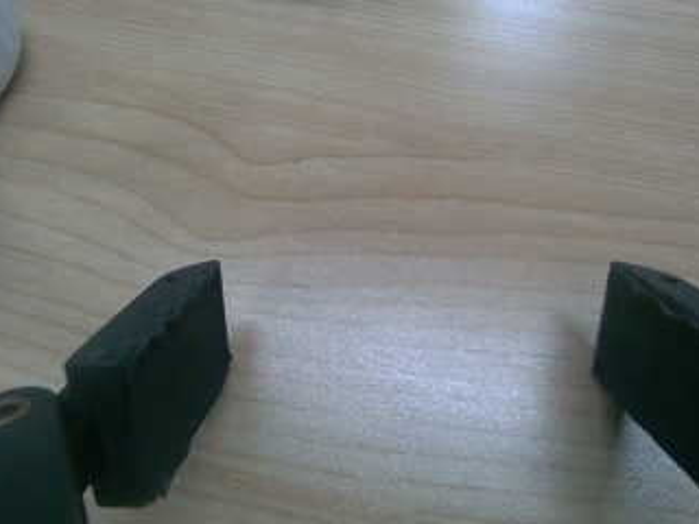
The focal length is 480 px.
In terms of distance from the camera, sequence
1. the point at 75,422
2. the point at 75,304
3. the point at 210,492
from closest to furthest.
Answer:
the point at 75,422
the point at 210,492
the point at 75,304

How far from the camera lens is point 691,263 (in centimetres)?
11.3

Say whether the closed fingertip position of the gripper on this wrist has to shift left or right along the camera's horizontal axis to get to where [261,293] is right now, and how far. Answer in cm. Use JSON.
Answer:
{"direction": "left", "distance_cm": 3.5}

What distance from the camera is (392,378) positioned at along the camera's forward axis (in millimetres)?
103

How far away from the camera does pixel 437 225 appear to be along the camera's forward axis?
120 mm

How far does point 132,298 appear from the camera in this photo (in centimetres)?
11.4

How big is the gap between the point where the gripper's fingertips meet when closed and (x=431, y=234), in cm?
1.9

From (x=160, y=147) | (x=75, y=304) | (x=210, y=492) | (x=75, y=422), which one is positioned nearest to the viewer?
(x=75, y=422)

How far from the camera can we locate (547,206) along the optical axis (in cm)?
12.2

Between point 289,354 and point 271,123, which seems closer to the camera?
point 289,354

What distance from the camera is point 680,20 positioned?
154 mm

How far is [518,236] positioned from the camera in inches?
4.65

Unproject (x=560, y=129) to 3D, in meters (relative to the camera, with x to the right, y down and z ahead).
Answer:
(0.061, -0.038, 0.134)

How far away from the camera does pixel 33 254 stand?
4.76 inches

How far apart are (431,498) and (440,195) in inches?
2.85

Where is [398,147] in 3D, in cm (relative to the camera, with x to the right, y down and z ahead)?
(1.4, -3.2, 13.3)

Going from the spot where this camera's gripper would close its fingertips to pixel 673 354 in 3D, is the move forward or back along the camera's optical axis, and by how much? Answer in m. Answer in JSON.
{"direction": "back", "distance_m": 0.043}

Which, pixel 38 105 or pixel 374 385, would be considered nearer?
pixel 374 385

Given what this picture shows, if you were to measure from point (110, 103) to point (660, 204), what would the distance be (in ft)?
0.521

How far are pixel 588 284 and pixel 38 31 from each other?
7.40 inches

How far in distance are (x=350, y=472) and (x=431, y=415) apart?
20mm

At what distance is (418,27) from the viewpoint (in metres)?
0.157

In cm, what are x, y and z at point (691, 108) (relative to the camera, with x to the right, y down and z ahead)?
(10.2, -4.6, 13.6)

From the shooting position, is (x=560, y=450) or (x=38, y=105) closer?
(x=560, y=450)

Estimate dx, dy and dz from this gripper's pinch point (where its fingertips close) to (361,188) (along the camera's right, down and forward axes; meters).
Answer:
(-0.011, -0.028, 0.015)

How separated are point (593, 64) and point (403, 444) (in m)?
0.130

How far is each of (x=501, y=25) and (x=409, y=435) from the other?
135mm
